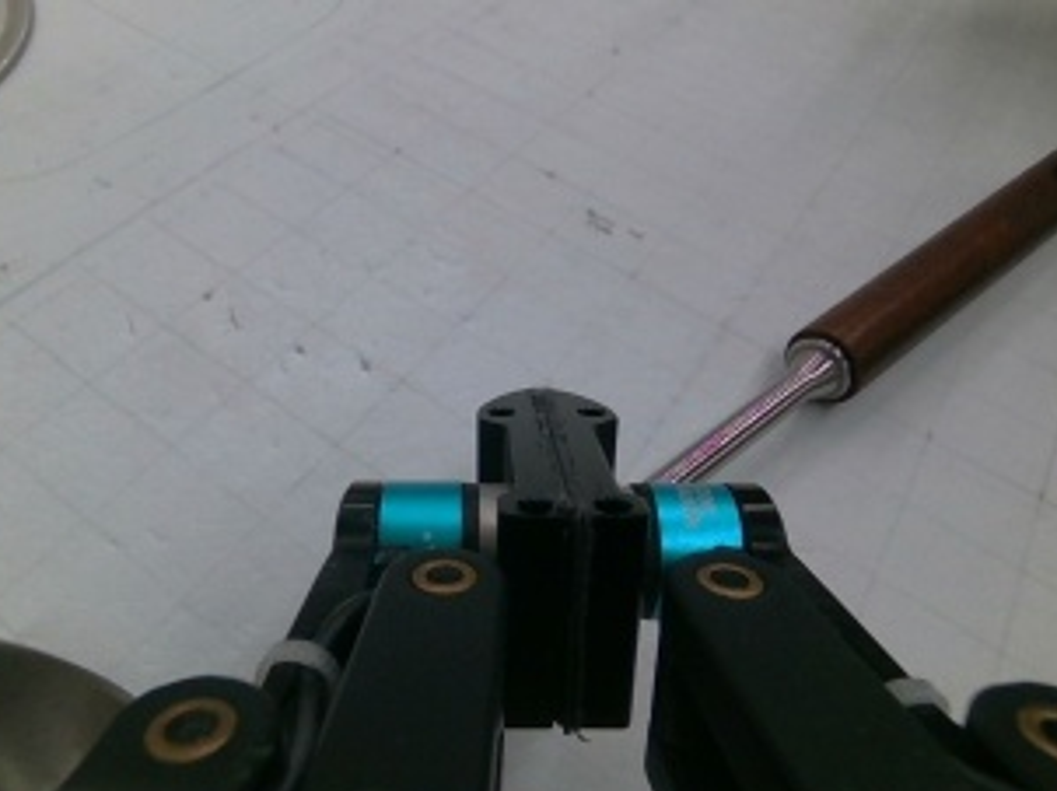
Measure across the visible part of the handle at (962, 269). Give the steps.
Physical size: about 1.6 cm
Edge pixels: (935, 235), (979, 290)
Size in pixels = sqrt((979 - 935)^2 + (290 - 235)^2) = 70 px
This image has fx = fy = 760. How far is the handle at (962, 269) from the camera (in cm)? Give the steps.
Depth = focal length * physical size / size in pixels = 760 * 1.6 / 70 = 17.4 cm
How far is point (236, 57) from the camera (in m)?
0.220
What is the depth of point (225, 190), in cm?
18.6
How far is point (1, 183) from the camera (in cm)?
18.0
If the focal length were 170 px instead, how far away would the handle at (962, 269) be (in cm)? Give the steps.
Depth = focal length * physical size / size in pixels = 170 * 1.6 / 70 = 3.9 cm
